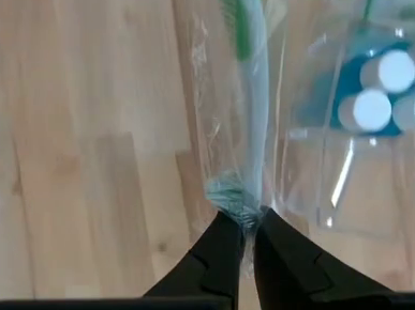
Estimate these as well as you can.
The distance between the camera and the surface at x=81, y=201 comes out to 0.271 m.
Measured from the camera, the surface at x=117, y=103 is 0.272 m away.
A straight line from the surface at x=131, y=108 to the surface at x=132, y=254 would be 0.114 m long.
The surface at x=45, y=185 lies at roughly 0.268 m from the camera.
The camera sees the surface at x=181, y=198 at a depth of 0.277 m.
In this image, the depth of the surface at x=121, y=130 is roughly 0.272 m.
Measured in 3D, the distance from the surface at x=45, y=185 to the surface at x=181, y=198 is 0.104 m.
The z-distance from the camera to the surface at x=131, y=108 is 0.273 m.
